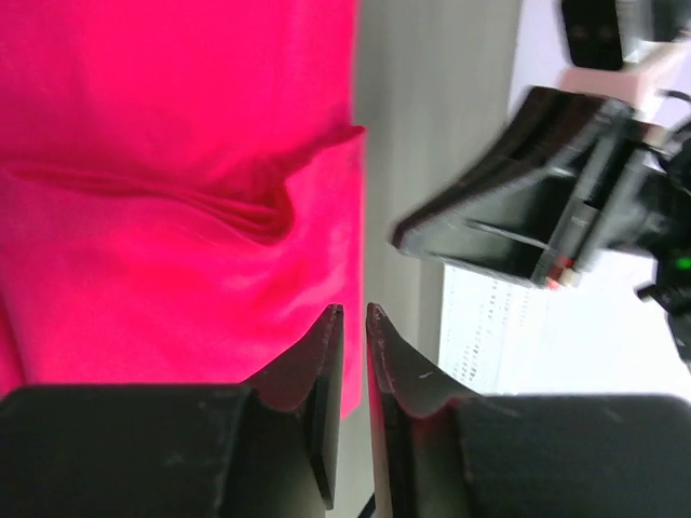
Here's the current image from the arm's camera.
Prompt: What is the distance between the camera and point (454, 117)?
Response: Depth: 455 millimeters.

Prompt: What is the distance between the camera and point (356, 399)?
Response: Depth: 383 millimeters.

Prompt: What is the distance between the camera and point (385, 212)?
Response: Depth: 375 millimeters.

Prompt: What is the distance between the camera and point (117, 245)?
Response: Depth: 168 millimeters.

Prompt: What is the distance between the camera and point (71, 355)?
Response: Depth: 165 millimeters.

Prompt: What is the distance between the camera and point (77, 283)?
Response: Depth: 159 millimeters.

